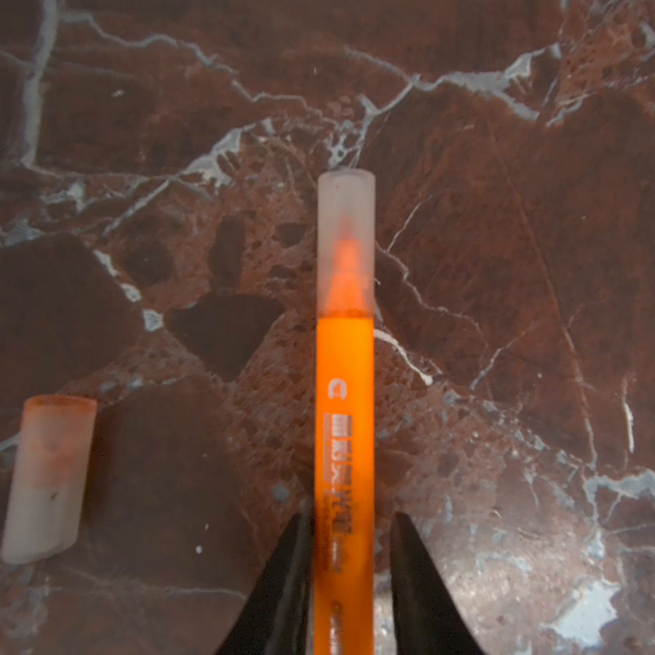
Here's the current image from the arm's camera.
**If the items were numbered upward starting from the bottom of the picture, which of the loose pale pinkish cap at x=47, y=476 or the frosted translucent pen cap at x=346, y=238 gets the larger number?**
the frosted translucent pen cap

**Taking min over x of the image's centre point and the loose pale pinkish cap at x=47, y=476, which would be picked, the centre or the object?**
the object

**In standard image pixel coordinates, would the check x(the loose pale pinkish cap at x=47, y=476) > x(the frosted translucent pen cap at x=346, y=238) pass?**
no

**Rotate this image 180 degrees: would the loose pale pinkish cap at x=47, y=476 then appear lower than the frosted translucent pen cap at x=346, y=238?**
no

